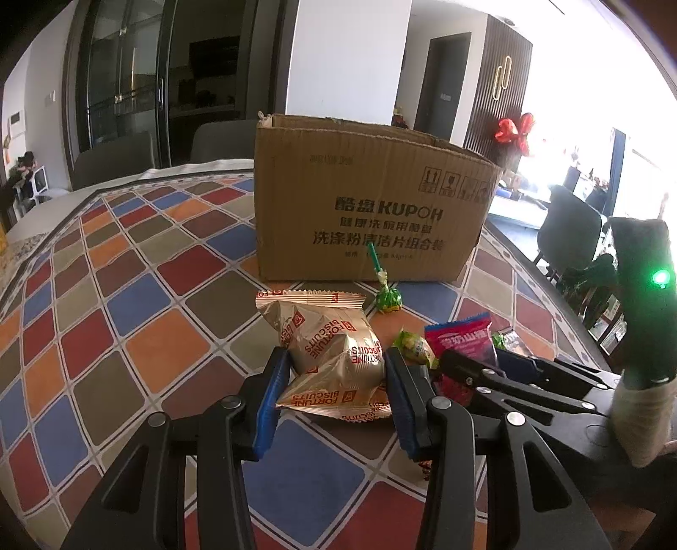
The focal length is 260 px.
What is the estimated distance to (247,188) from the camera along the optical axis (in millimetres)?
457

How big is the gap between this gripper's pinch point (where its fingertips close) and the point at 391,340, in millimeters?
108

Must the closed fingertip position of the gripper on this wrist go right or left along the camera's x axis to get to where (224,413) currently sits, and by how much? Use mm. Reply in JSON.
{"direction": "left", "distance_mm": 34}

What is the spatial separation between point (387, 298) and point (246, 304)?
0.436 feet

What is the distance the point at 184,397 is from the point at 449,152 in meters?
0.290

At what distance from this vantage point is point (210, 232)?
32.5cm

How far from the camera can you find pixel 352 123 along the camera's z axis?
0.284 m

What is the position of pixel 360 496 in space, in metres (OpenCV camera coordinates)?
(0.016, 0.132, 0.126)

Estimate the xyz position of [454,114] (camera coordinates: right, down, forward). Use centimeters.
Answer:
(134.9, -196.4, 224.4)

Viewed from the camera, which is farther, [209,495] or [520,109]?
[520,109]

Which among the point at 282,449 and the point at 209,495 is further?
the point at 282,449

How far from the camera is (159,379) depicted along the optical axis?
0.164m

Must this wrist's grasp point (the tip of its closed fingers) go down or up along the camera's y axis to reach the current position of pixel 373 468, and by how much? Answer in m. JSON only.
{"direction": "down", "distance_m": 0.085}

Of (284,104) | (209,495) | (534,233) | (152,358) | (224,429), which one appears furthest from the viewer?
(534,233)

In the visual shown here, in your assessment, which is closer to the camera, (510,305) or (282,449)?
(282,449)

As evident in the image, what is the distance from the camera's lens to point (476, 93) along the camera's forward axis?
1.684 metres

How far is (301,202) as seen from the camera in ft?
0.668

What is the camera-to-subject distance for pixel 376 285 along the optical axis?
0.280m

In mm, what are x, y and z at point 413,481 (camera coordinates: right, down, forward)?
(52, 130, 134)

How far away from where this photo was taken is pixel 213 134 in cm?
58.6

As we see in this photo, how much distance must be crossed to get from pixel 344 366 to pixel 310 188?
0.493ft

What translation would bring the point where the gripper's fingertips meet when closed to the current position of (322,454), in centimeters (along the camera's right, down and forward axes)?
(-0.8, 7.5, 1.5)

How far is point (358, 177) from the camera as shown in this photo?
195mm

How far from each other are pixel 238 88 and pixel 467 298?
170.3cm

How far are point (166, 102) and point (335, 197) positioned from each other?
161.5 centimetres

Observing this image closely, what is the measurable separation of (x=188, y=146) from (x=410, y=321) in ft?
11.581

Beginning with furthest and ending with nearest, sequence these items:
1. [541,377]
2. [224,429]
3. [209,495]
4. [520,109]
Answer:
1. [520,109]
2. [541,377]
3. [224,429]
4. [209,495]
